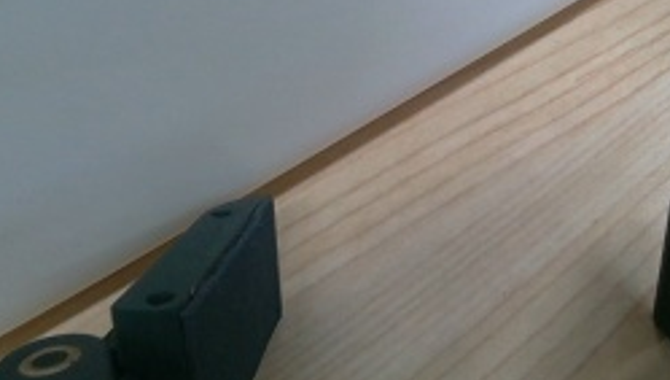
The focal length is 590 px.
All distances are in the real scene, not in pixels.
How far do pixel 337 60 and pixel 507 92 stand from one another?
0.152 ft

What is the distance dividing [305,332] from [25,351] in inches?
1.95

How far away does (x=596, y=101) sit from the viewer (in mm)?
125

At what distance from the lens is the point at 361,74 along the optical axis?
108mm

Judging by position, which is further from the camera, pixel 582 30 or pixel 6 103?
pixel 582 30

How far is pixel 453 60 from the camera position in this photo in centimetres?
12.1

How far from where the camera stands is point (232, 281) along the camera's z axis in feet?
0.251

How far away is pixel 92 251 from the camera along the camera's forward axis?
9.4 centimetres

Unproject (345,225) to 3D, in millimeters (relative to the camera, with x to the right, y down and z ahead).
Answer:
(3, 7, 116)

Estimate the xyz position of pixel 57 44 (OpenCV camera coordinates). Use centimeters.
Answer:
(-3.0, -1.6, 6.9)

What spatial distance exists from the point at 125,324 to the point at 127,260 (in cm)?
3.5

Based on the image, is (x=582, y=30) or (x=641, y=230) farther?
(x=582, y=30)

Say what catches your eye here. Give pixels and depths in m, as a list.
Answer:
- light wooden tabletop (593, 136): 0.120 m
- bin (176, 30): 0.077 m

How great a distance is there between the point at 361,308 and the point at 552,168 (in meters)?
0.049

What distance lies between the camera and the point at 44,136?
0.237 feet

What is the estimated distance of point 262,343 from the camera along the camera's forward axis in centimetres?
8.8

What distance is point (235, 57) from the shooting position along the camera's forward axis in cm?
8.5

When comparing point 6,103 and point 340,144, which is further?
point 340,144
